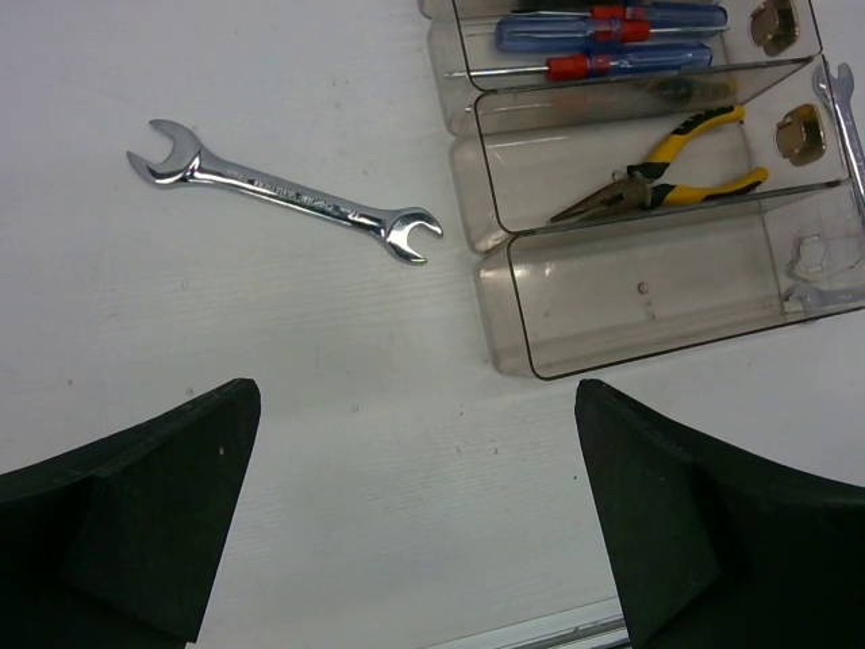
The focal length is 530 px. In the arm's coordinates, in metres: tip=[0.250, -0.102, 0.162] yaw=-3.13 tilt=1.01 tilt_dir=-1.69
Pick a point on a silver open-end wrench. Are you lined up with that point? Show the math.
Silver open-end wrench: pixel (191, 165)
Going straight down, the gripper lands at: (370, 390)
Error right in the image: about -0.104 m
Error up in the image: about 0.128 m
Image right, in the arm's axes = (cos(yaw), sin(yaw)) = (cos(-3.13), sin(-3.13)) = (-1.000, -0.012)
Image up, in the arm's axes = (-sin(yaw), cos(yaw)) = (0.012, -1.000)
Move = error right * image right + error up * image up = -0.104 * (-1.000, -0.012) + 0.128 * (0.012, -1.000) = (0.106, -0.127) m
Goal = tip + move = (0.250, -0.102) + (0.106, -0.127) = (0.356, -0.229) m
Distance to move = sqrt(0.106^2 + (-0.127)^2) = 0.165 m
Lined up (within 0.02 m)? 0.165 >= 0.02, so no
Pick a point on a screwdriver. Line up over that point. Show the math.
Screwdriver: pixel (653, 57)
Going straight down, the gripper lands at: (370, 390)
Error right in the image: about 0.184 m
Error up in the image: about 0.217 m
Image right, in the arm's axes = (cos(yaw), sin(yaw)) = (cos(-3.13), sin(-3.13)) = (-1.000, -0.012)
Image up, in the arm's axes = (-sin(yaw), cos(yaw)) = (0.012, -1.000)
Move = error right * image right + error up * image up = 0.184 * (-1.000, -0.012) + 0.217 * (0.012, -1.000) = (-0.181, -0.219) m
Goal = tip + move = (0.250, -0.102) + (-0.181, -0.219) = (0.069, -0.321) m
Distance to move = sqrt((-0.181)^2 + (-0.219)^2) = 0.284 m
Lined up before the move (within 0.02 m)? 0.284 >= 0.02, so no
